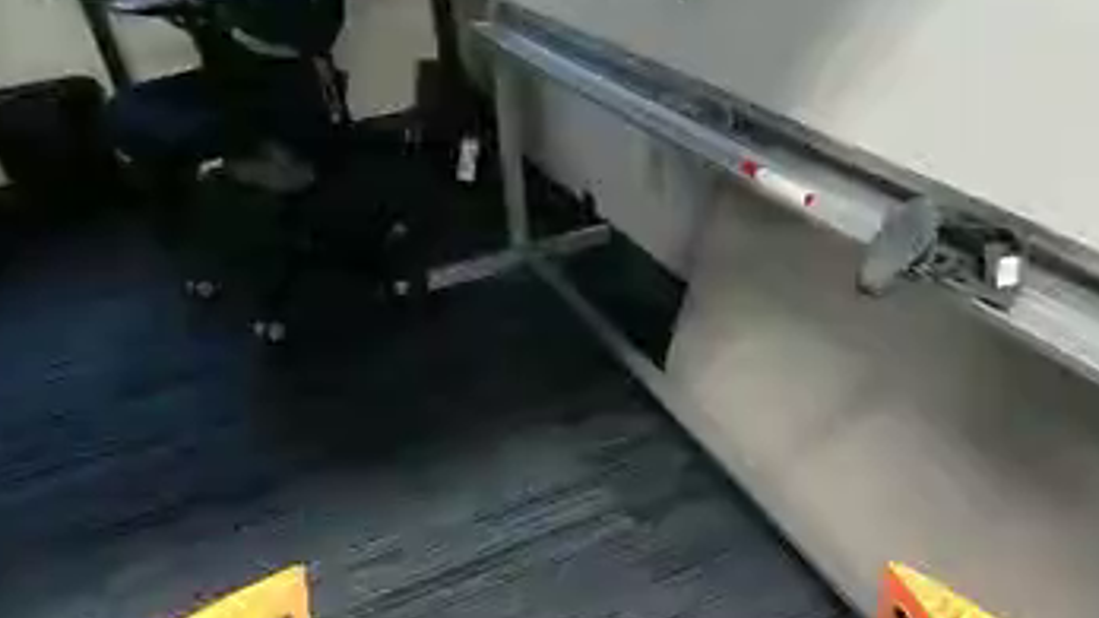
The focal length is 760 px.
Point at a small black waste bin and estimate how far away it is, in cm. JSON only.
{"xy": [45, 128], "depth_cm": 238.5}
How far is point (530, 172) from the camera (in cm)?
257.2
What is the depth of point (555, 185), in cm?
244.5
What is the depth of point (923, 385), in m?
1.034
